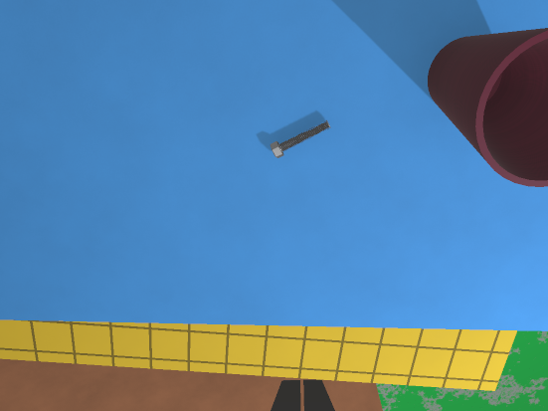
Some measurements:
Of the bolt at <296, 139> and point <144, 304>, the more remote from the camera is point <144, 304>.
Looking through the camera, the cup at <526, 101> is about 246 mm away.
From the viewpoint of this photo, point <340, 201> is 310 mm away.
In camera coordinates, point <147, 102> has a depth of 284 mm.
Along the camera's viewing axis, point <263, 243> is 324 mm out.
Measured from the camera, point <267, 127> is 289 mm away.
